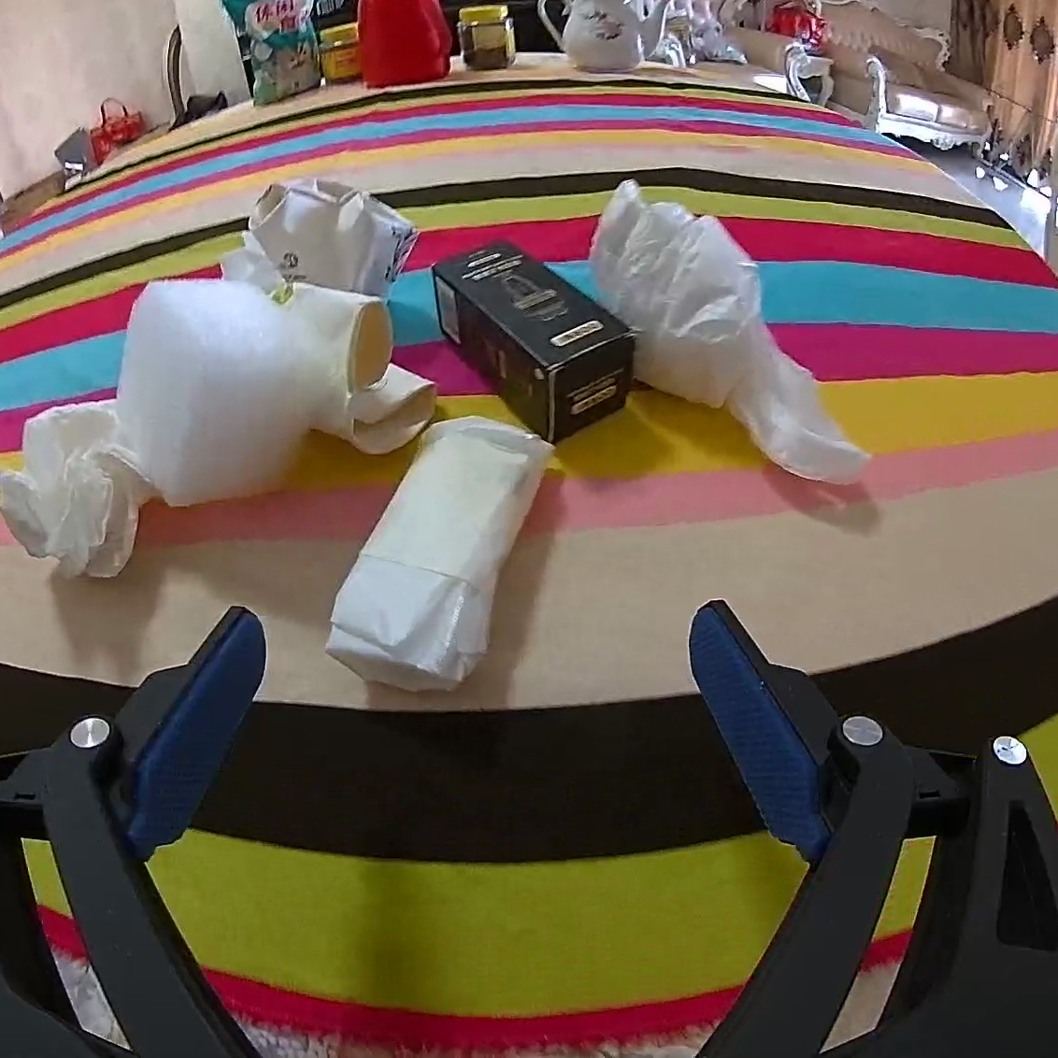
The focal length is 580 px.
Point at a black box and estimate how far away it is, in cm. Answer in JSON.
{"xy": [557, 355], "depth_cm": 18.9}
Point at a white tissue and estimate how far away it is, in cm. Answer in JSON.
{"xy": [411, 612], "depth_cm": 14.3}
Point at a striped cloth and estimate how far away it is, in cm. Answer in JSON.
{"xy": [536, 853], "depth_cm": 12.0}
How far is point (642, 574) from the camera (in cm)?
17.4
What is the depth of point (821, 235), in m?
0.322
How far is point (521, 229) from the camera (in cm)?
34.0
